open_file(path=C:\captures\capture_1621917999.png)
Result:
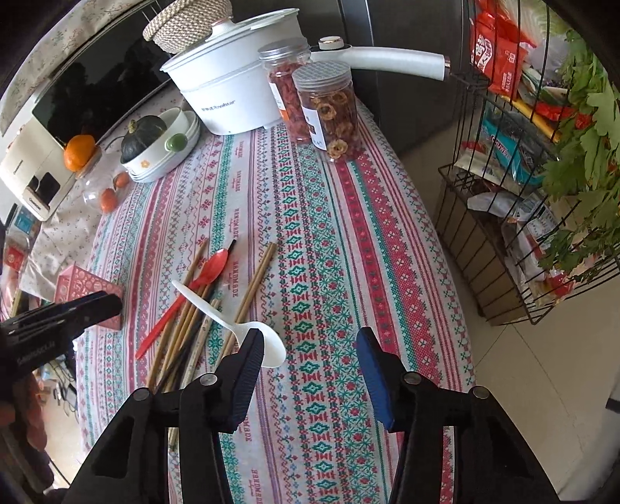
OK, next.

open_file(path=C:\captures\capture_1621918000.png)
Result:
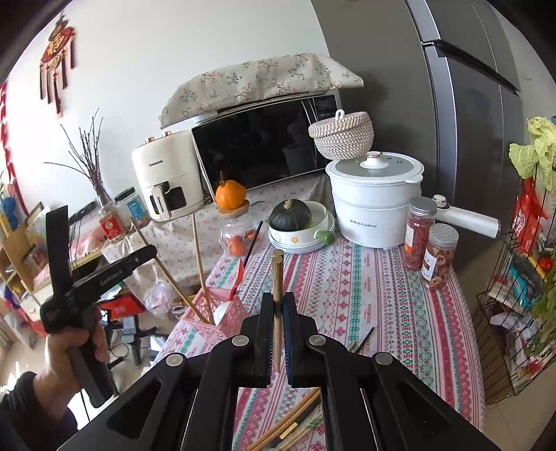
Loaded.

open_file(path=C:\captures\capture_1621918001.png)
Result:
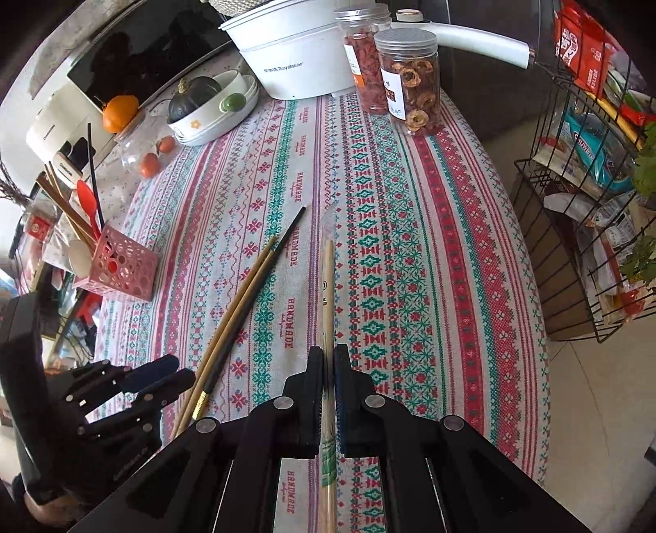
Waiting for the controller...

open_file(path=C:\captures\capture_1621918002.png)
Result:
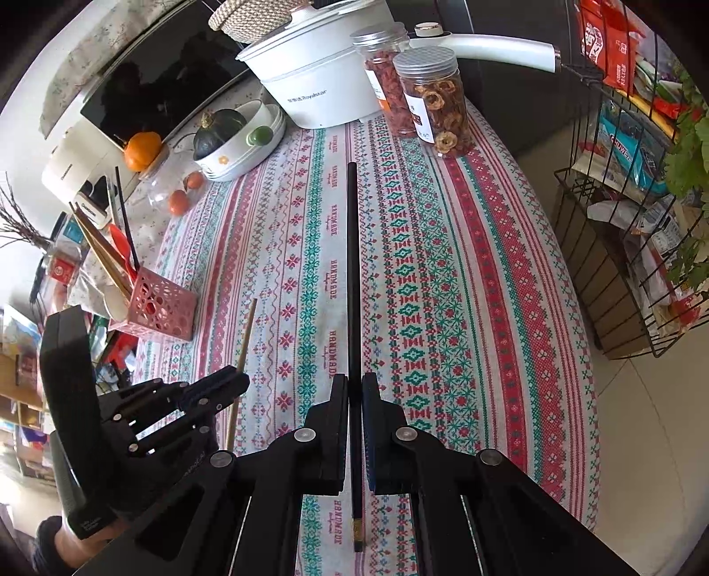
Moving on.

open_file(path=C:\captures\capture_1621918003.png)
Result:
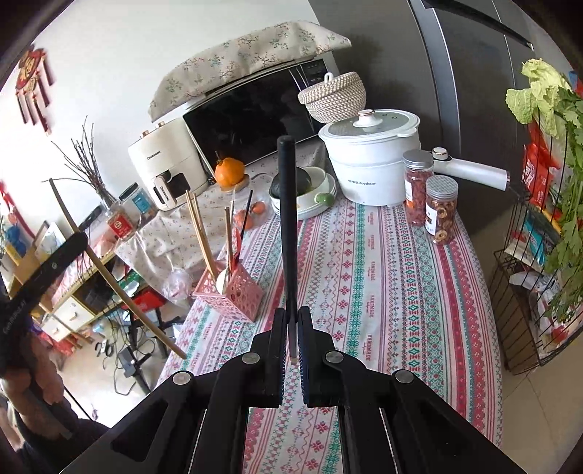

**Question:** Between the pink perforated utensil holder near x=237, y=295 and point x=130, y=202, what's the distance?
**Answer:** roughly 0.65 m

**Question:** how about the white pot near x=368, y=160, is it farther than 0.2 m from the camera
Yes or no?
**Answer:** yes

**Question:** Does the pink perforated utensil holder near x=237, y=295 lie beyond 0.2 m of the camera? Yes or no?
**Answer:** yes

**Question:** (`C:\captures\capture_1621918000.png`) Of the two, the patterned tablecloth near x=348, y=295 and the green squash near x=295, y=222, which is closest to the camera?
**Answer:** Closer: the patterned tablecloth

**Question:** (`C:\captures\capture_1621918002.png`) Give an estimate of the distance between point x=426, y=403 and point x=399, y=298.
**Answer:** That's roughly 0.09 m.

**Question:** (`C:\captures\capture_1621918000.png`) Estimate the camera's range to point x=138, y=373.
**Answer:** That's 0.61 m.

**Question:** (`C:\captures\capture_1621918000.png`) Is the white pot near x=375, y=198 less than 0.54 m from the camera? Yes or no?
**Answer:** yes

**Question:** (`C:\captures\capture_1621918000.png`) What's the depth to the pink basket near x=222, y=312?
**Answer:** I'd say 0.25 m.

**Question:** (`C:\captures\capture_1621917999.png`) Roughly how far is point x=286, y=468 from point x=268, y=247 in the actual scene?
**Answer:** Somewhere around 0.21 m.

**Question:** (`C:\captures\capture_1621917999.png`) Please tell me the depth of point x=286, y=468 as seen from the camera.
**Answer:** Close to 0.15 m.

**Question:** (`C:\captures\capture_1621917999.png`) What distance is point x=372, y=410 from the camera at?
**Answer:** About 0.16 m from the camera.

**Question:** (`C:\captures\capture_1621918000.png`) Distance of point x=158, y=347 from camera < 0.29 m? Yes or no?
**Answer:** no

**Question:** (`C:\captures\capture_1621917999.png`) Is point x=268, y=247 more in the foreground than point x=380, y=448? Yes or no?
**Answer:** no

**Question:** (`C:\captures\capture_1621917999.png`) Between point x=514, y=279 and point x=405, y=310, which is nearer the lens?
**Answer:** point x=405, y=310

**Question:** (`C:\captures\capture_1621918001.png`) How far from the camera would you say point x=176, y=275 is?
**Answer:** Roughly 0.26 m from the viewpoint.

